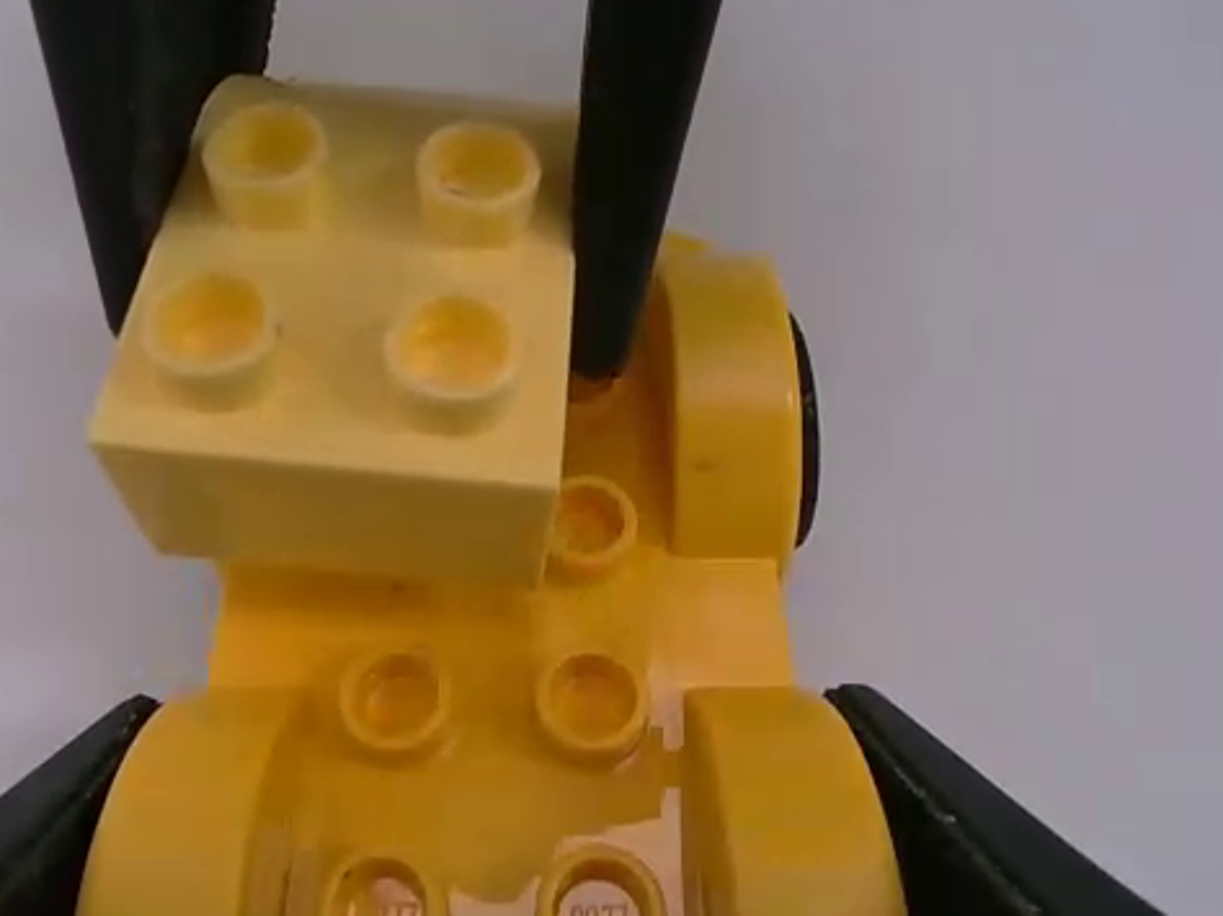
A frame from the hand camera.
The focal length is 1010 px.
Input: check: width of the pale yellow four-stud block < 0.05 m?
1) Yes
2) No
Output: 1) Yes
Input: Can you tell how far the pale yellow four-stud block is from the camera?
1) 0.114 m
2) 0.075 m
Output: 2) 0.075 m
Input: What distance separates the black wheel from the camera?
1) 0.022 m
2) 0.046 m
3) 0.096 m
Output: 3) 0.096 m
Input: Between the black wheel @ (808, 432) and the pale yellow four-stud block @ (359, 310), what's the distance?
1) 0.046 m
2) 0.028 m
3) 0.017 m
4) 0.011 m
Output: 1) 0.046 m
